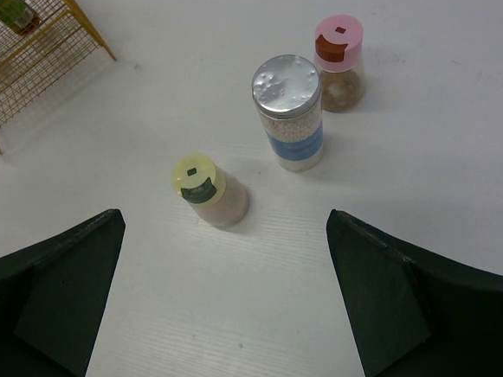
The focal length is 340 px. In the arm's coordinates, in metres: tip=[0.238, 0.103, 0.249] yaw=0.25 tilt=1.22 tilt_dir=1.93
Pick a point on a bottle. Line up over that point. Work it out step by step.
Bottle: at (338, 35)
Where the gripper would land: (289, 261)
Offset right in the image ≈ 0.073 m
Offset up in the image ≈ 0.204 m
Image right, in the arm's axes = (cos(yaw), sin(yaw)) = (cos(0.25), sin(0.25)) = (0.969, 0.247)
Image up, in the arm's axes = (-sin(yaw), cos(yaw)) = (-0.247, 0.969)
Move = offset right * image right + offset up * image up = 0.073 * (0.969, 0.247) + 0.204 * (-0.247, 0.969) = (0.020, 0.216) m
Goal = tip + move = (0.238, 0.103) + (0.020, 0.216) = (0.258, 0.319) m
Distance to move = sqrt(0.020^2 + 0.216^2) = 0.217 m
Already lined up (within 0.02 m)? 0.217 >= 0.02, so no
